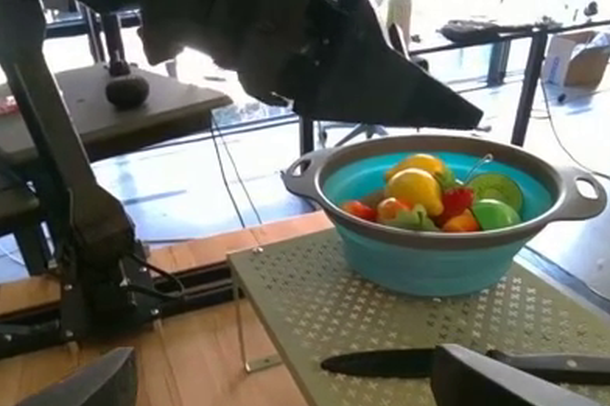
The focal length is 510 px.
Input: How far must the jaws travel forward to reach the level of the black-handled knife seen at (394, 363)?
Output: 0.210 m
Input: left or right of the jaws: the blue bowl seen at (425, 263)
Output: Right
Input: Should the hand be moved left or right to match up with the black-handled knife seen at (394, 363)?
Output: Right
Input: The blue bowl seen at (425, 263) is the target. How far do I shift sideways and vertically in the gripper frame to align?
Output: Right 0.120 m / down 0.065 m
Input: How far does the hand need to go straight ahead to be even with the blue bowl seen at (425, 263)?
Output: 0.253 m
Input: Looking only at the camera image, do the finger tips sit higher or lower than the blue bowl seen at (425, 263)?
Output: Lower
